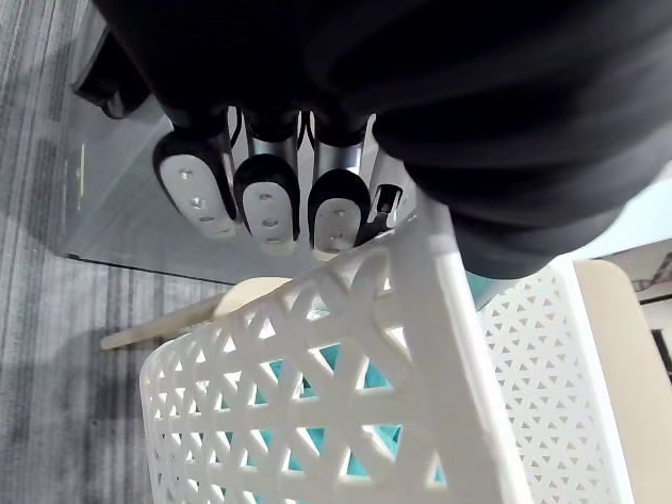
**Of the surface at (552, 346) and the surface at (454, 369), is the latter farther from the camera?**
No.

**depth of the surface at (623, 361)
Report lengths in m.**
~0.397 m.

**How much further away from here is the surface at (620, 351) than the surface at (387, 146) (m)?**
~0.330 m.

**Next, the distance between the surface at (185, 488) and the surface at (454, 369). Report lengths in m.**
~0.152 m.

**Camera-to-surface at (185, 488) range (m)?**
~0.145 m.

